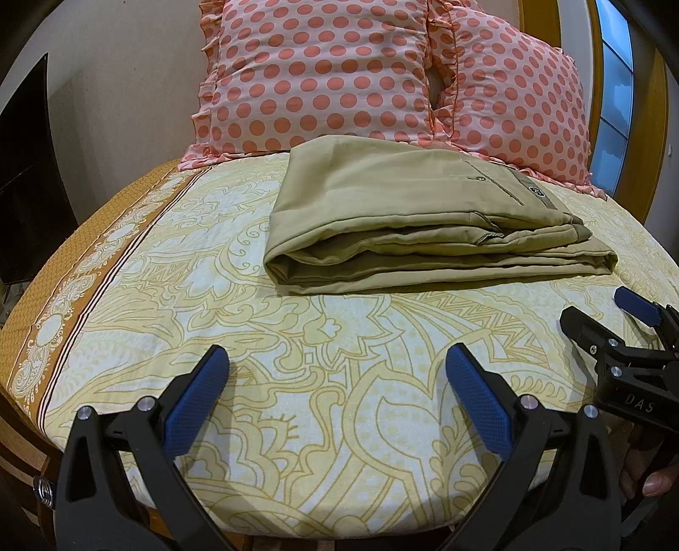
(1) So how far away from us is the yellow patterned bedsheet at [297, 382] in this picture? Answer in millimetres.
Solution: 109 mm
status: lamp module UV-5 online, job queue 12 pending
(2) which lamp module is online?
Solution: UV-5
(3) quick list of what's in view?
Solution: Polka dot pillows, folded khaki garment, patterned sheet, gripper, part of a hand
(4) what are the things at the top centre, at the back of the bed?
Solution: Pillows with ruffled edges
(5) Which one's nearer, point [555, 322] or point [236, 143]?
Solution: point [555, 322]
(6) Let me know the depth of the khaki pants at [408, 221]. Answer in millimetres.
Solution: 141 mm
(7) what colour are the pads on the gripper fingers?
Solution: Blue
